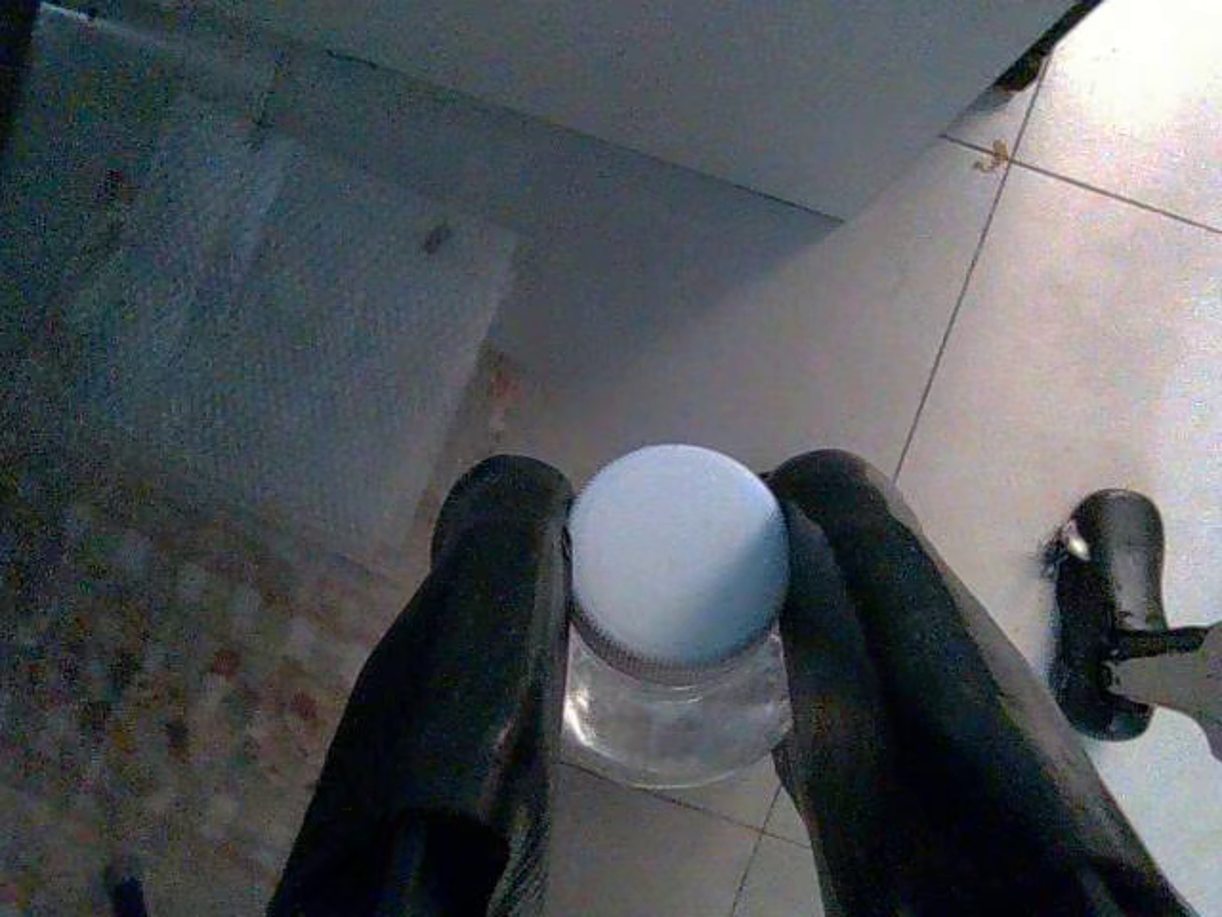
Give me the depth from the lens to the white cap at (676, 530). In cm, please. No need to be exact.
9 centimetres.

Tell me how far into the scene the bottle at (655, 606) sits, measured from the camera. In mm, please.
85 millimetres.

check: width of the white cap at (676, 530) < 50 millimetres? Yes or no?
Yes.

